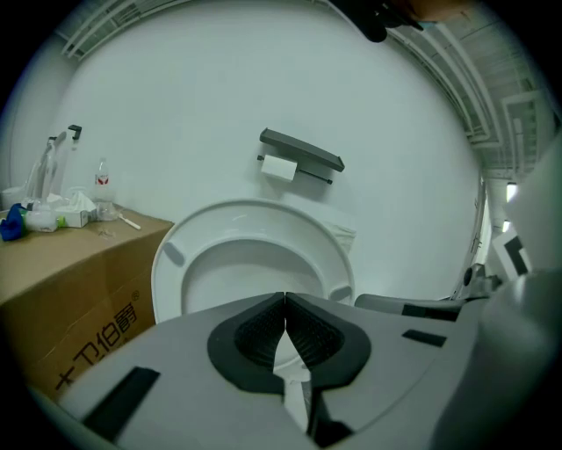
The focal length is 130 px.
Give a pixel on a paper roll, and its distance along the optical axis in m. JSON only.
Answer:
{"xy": [279, 169], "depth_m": 0.390}

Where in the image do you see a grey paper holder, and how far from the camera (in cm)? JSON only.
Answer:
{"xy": [301, 151], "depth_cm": 36.6}

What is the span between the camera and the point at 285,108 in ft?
1.32

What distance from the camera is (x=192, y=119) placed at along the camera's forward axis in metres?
0.37

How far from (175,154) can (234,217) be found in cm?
47.0

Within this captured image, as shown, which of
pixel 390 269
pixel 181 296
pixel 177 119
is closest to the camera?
pixel 181 296

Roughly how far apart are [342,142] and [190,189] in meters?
0.62

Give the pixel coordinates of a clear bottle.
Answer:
(103, 189)

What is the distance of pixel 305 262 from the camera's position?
0.21m

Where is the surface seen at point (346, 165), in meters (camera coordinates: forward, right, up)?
(0.475, 0.253, 0.239)

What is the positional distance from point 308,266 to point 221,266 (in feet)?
0.46

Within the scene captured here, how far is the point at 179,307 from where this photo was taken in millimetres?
188

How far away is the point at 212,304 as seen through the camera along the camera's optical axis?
19.7 cm

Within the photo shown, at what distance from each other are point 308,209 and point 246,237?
345 mm

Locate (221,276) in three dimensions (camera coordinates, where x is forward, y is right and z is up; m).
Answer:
(0.197, -0.099, -0.083)

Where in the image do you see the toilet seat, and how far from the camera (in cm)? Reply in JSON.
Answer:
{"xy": [176, 264], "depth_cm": 18.5}

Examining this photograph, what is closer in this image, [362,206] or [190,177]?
[190,177]

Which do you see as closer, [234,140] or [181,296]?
[181,296]

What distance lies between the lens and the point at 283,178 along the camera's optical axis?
401 mm

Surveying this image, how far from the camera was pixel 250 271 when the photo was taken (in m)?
0.20

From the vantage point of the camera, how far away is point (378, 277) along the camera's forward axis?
2.000ft
